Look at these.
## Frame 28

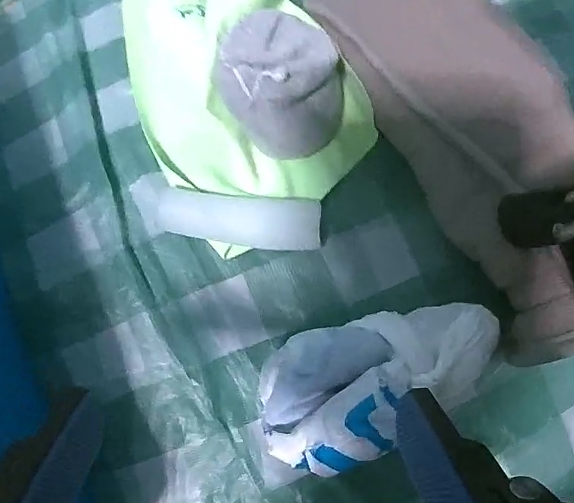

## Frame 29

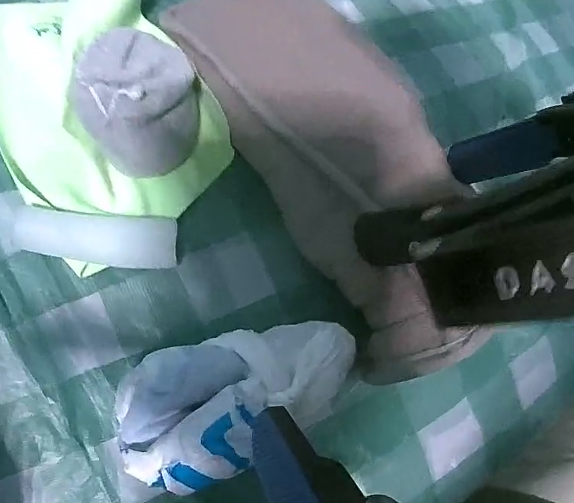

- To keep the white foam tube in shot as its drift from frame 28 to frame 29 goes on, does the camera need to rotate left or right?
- Left.
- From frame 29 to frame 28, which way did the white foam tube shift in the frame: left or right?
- Right.
